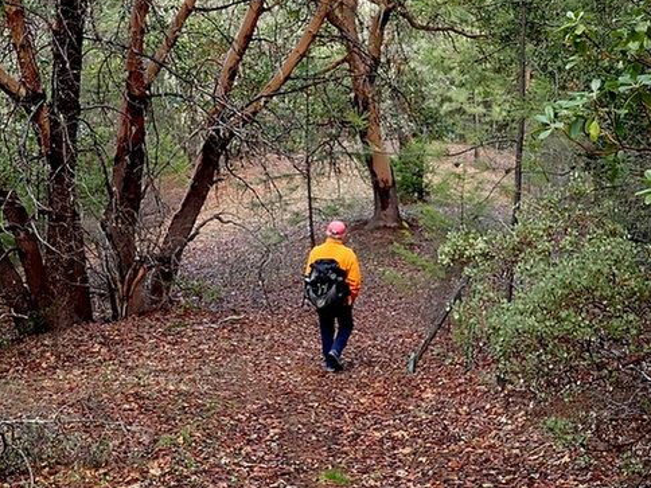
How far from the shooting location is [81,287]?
1281 cm

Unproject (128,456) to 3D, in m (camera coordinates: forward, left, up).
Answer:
(7.21, 1.65, -1.78)

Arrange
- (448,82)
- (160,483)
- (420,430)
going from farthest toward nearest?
(448,82)
(420,430)
(160,483)

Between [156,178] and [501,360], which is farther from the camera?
[156,178]

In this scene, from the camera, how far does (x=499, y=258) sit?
29.8ft

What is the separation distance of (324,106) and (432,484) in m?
10.3

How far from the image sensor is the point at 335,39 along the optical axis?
509 inches

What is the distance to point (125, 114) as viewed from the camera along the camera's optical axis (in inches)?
482

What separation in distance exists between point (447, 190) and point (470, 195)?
627 mm

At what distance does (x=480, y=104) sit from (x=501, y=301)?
12930 mm

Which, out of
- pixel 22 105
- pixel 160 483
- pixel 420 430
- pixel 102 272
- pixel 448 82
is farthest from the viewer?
pixel 448 82

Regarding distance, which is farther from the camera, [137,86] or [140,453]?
[137,86]

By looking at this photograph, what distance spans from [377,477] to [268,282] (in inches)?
441

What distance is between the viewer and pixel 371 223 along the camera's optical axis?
21964 millimetres

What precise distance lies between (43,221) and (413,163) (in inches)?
440

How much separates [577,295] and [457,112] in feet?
62.4

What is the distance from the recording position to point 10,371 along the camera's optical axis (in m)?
10.5

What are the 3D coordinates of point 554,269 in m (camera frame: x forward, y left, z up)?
(6.90, -1.90, -0.21)

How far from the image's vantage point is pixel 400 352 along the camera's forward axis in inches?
496

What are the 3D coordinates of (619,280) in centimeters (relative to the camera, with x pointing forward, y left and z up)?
(615, -218, -27)

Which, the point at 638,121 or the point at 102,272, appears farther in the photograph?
the point at 102,272

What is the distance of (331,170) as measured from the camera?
18.8 metres

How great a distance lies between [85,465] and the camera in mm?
6967
